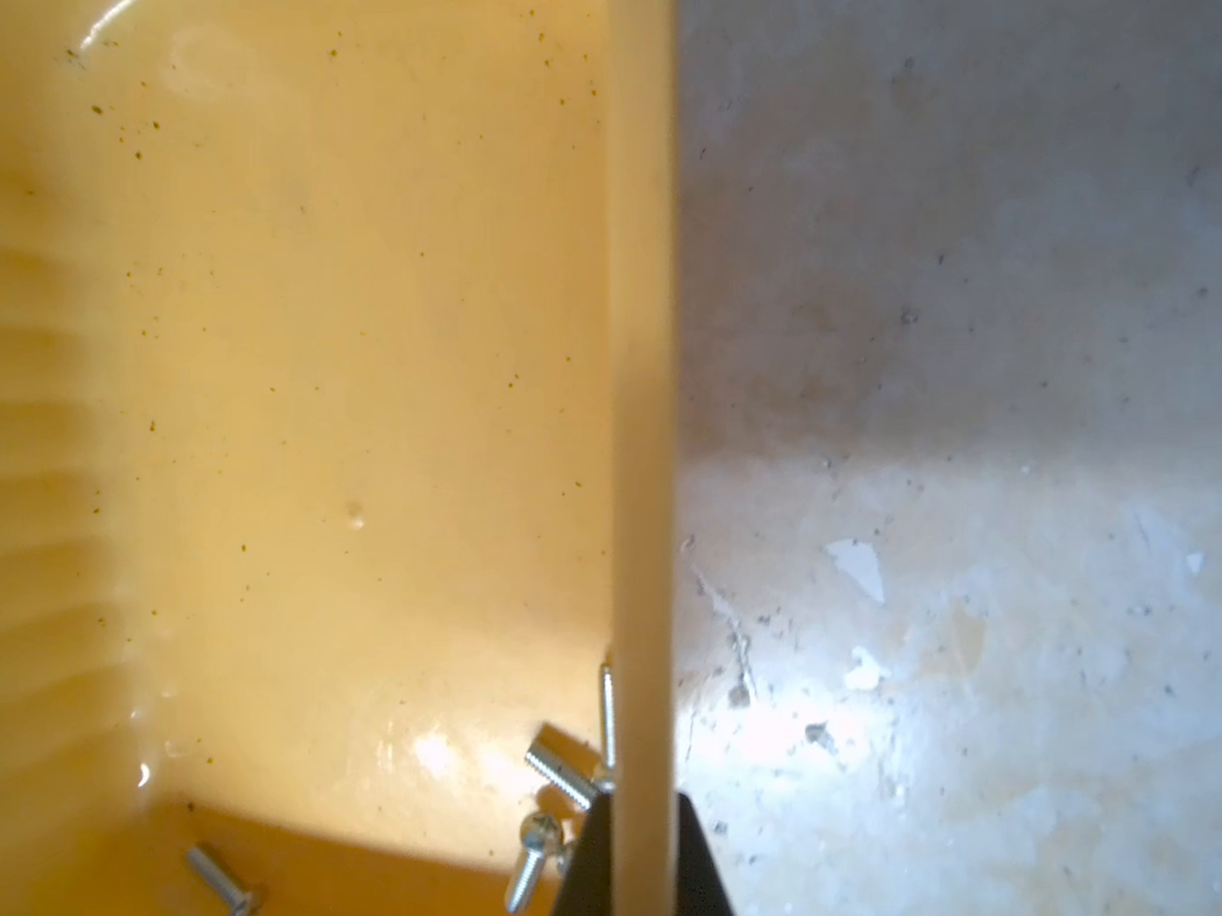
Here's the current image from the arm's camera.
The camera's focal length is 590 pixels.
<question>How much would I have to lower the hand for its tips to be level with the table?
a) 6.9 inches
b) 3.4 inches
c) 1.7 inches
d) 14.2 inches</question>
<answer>b) 3.4 inches</answer>
